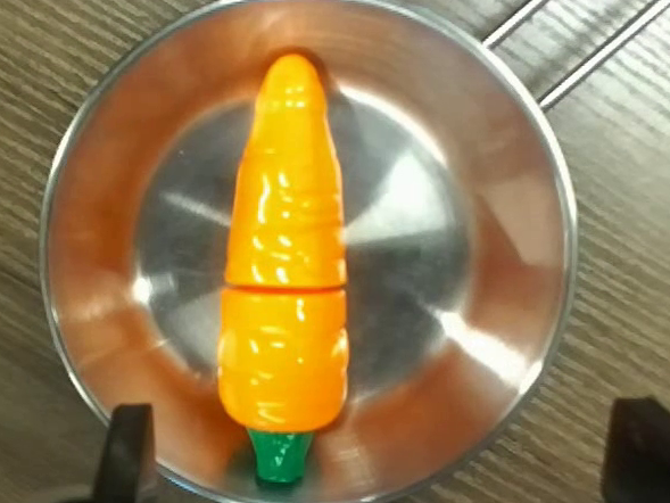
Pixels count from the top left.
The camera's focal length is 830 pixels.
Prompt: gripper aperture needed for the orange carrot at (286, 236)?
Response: around 30 millimeters

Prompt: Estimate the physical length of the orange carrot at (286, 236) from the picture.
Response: around 110 millimeters

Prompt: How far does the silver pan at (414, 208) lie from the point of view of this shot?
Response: around 228 millimeters

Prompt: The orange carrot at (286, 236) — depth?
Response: around 199 millimeters

